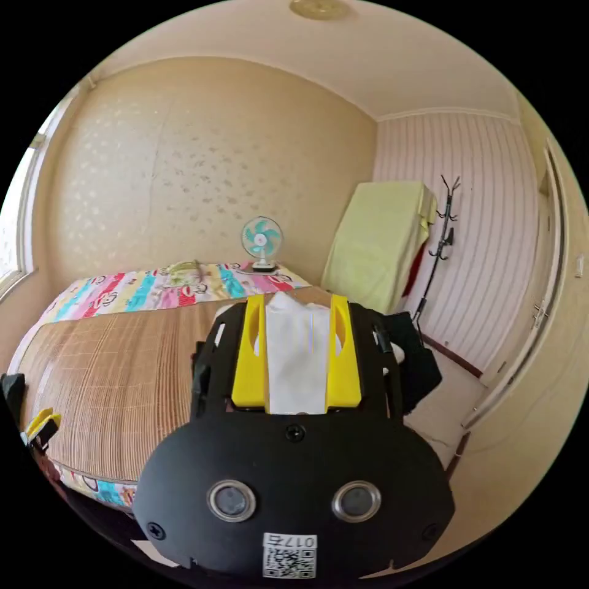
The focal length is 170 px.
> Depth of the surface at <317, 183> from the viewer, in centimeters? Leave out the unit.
161.2
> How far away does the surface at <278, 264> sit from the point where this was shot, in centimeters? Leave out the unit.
163.9
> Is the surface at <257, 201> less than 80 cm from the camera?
No.
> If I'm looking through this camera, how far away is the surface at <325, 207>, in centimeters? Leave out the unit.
177.2
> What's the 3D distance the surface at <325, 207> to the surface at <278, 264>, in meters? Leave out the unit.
0.881
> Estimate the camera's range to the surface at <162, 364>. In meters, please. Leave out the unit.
0.457
